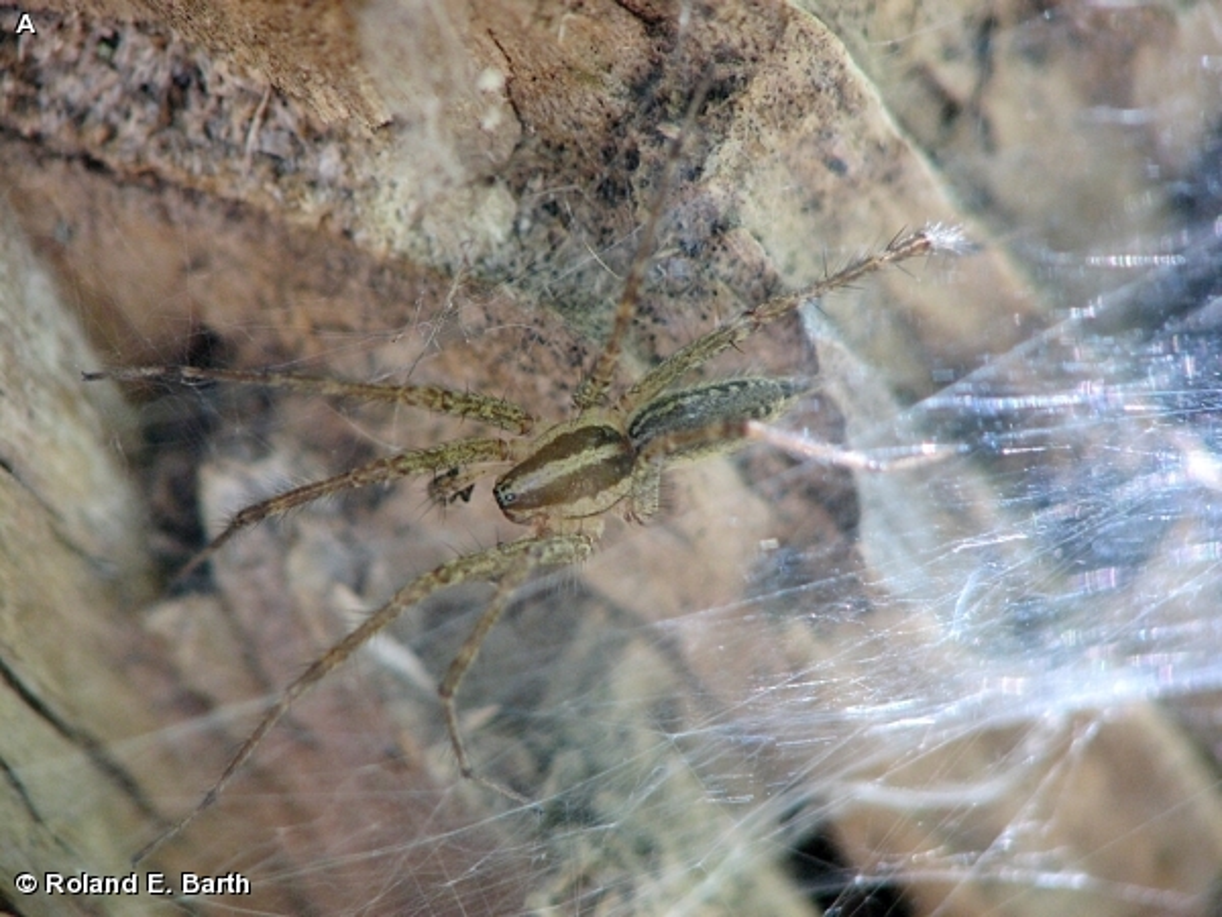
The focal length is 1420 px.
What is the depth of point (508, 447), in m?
0.07
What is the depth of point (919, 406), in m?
0.07
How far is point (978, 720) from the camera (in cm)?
6.6
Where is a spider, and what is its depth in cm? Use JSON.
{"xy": [536, 467], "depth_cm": 6.8}
